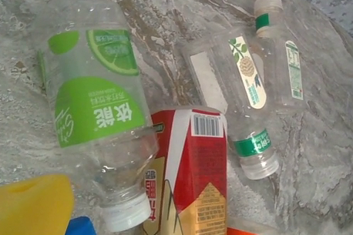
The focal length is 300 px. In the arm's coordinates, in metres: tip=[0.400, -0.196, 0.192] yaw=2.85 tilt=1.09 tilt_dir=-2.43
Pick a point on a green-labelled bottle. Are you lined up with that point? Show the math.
Green-labelled bottle: pixel (94, 97)
Going straight down, the gripper lands at: (38, 198)
Error right in the image ≈ 0.004 m
Error up in the image ≈ 0.061 m
Image right, in the arm's axes = (cos(yaw), sin(yaw)) = (cos(2.85), sin(2.85)) = (-0.958, 0.287)
Image up, in the arm's axes = (-sin(yaw), cos(yaw)) = (-0.287, -0.958)
Move = error right * image right + error up * image up = 0.004 * (-0.958, 0.287) + 0.061 * (-0.287, -0.958) = (-0.021, -0.057) m
New position = tip + move = (0.400, -0.196) + (-0.021, -0.057) = (0.379, -0.253) m
Length of the move = sqrt((-0.021)^2 + (-0.057)^2) = 0.061 m
Lined up (within 0.02 m)? 0.061 >= 0.02, so no
